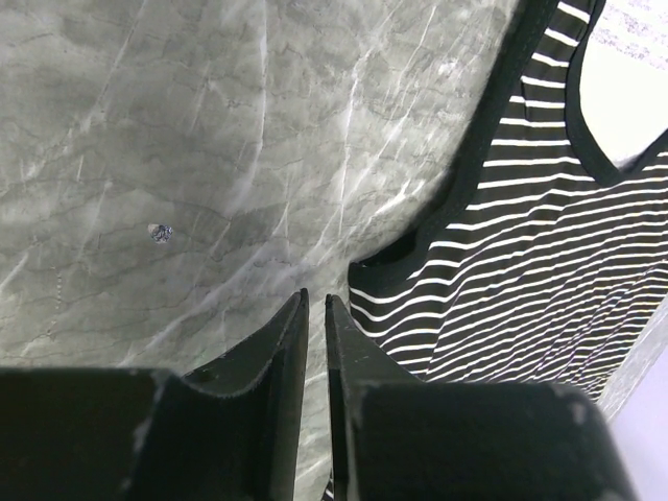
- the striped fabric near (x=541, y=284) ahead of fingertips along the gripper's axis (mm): 86
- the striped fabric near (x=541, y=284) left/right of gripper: right
